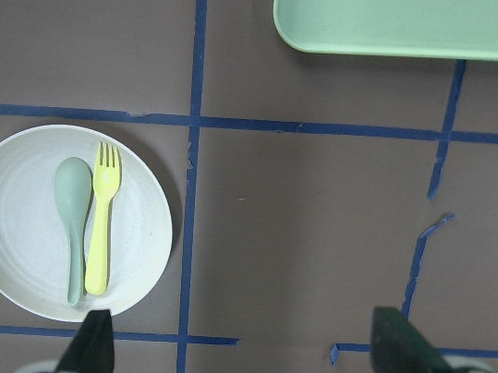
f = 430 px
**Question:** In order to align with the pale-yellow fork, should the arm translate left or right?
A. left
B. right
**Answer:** A. left

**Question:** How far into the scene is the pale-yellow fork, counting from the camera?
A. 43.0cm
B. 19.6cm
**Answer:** A. 43.0cm

